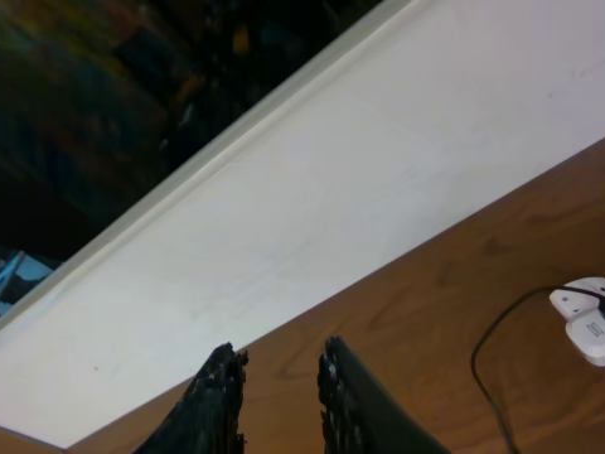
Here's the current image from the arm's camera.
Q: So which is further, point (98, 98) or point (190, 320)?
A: point (98, 98)
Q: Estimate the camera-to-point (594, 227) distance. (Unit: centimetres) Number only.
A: 60.8
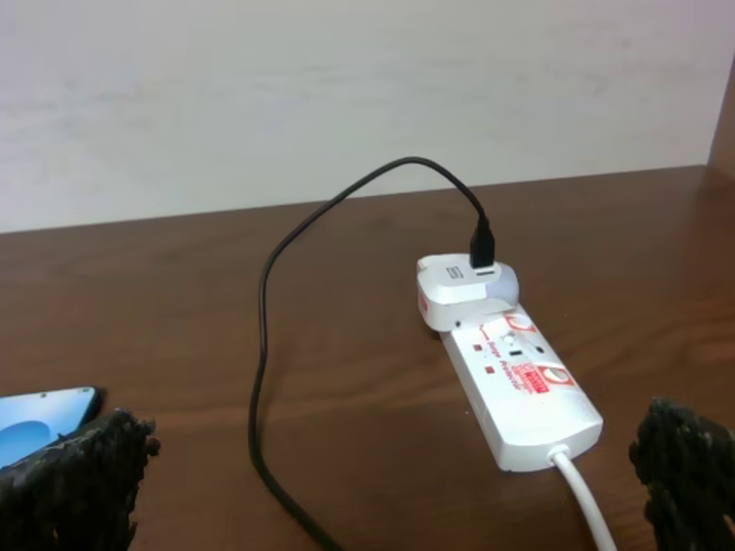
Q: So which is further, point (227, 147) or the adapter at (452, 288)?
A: point (227, 147)
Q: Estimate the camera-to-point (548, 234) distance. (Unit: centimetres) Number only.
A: 51.4
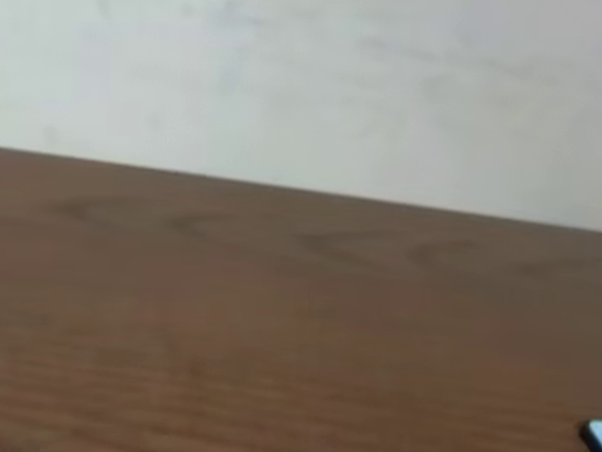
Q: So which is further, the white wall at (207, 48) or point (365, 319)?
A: white wall at (207, 48)
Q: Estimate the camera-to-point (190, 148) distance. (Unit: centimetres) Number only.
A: 60.3
